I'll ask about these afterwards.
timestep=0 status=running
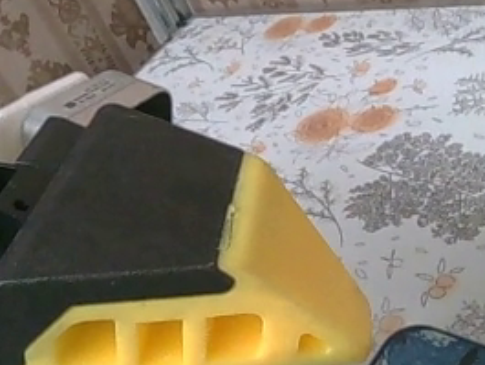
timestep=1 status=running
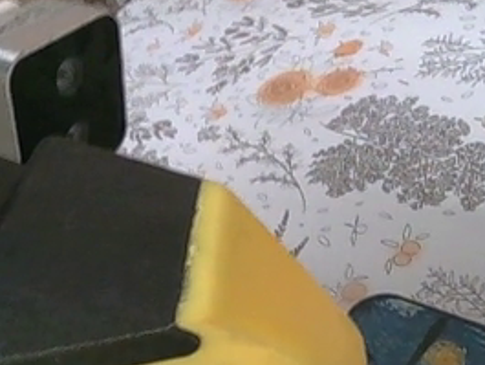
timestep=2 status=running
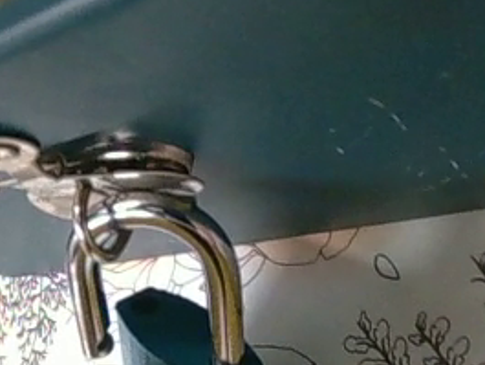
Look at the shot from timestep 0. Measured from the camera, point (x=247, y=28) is 72.1 centimetres away.
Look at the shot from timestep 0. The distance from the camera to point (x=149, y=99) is 20.2 centimetres.
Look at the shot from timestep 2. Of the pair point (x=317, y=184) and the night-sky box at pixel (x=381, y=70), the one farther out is point (x=317, y=184).
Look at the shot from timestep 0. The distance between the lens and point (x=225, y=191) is 12.8 centimetres.
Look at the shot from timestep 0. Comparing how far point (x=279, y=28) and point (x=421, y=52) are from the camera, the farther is point (x=279, y=28).
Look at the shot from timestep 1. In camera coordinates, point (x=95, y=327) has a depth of 9.2 centimetres.
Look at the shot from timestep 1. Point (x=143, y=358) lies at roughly 9.4 centimetres from the camera.
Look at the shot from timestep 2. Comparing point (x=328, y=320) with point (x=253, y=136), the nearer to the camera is point (x=253, y=136).
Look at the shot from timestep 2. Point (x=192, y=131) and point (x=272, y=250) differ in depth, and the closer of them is point (x=192, y=131).
